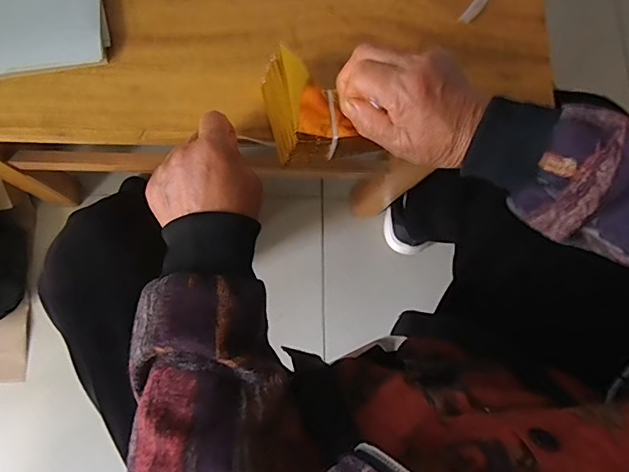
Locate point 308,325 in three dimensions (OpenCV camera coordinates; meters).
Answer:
(-0.019, 0.180, 0.973)

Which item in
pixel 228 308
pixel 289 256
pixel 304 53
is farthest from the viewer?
pixel 289 256

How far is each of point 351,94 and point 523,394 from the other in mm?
236

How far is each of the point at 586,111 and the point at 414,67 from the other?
0.358 feet

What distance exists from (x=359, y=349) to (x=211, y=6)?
1.955ft

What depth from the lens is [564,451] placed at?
23.5cm

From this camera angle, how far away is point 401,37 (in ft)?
1.374

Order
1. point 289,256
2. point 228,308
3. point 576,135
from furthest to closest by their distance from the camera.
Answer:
point 289,256, point 576,135, point 228,308

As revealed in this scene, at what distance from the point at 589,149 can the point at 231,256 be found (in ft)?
0.752

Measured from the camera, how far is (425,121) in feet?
1.063

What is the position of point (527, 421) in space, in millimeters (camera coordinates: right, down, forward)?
(101, 90, 252)

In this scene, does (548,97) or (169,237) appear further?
(548,97)

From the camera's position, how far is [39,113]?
0.364 metres

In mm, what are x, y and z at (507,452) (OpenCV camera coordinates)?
(85, 97, 233)

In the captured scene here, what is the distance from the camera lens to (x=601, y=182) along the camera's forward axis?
1.004ft

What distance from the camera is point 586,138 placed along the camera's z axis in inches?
12.21

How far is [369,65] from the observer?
1.083 ft

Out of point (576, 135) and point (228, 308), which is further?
point (576, 135)

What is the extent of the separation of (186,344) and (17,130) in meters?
0.254

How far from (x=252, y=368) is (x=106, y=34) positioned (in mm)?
306

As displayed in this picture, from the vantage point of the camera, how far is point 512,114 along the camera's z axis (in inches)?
13.03

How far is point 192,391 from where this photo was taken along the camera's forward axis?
272mm

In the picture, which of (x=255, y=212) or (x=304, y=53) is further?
(x=304, y=53)
